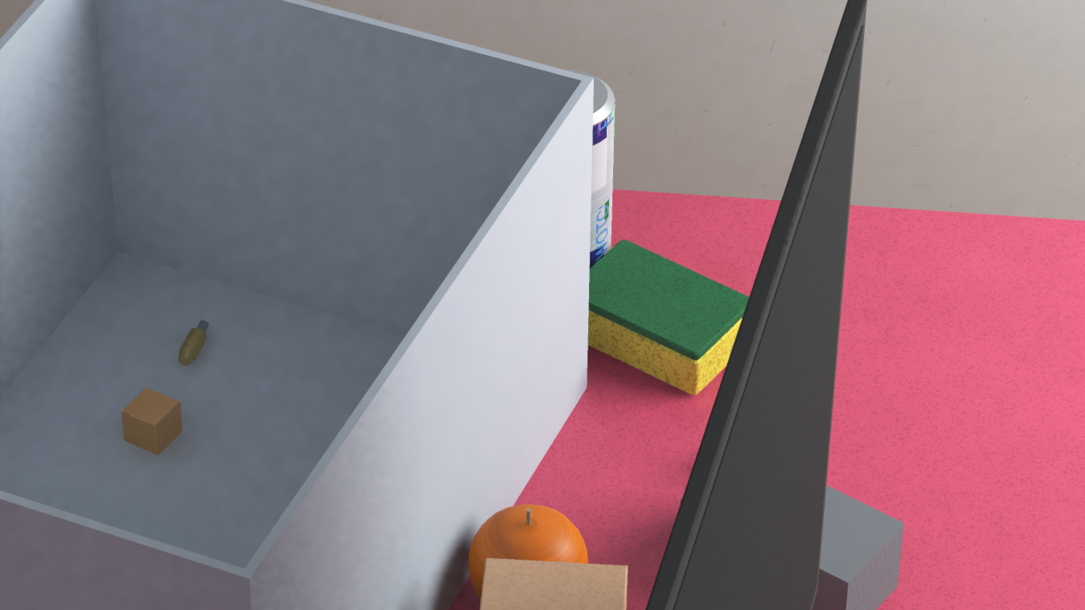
Guess how far the block @ (152, 421) is from the lens.
Approx. 1.98m.
ok so the spot at pixel (761, 554) and the spot at pixel (272, 362), which one is further away from the camera in this shot
The spot at pixel (272, 362).
Tell me the distance from the viewpoint to the sponge @ (662, 316).
Approx. 2.04m.
Tell me how far into the scene the plug @ (193, 344) sits, measured from the camera.
Approx. 2.05m.
Report the depth value at the spot at pixel (349, 176).
Approx. 2.01m.
Could you estimate how far the spot at pixel (295, 443) is from the camera?
Approx. 2.00m.
